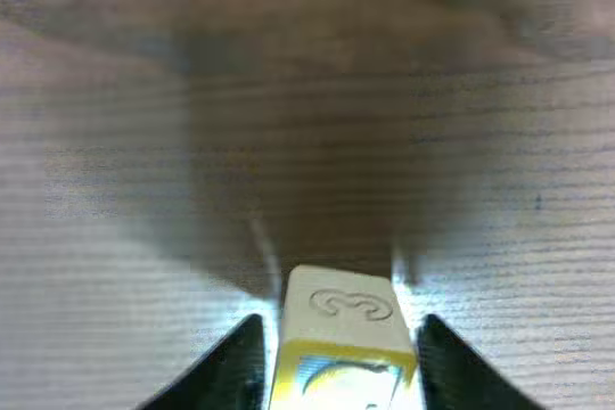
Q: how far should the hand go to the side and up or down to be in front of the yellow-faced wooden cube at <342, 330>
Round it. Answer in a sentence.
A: In the plane normal to the approach direction, the tool must move to align with the yellow-faced wooden cube at <342, 330> by 0 cm right and 1 cm up.
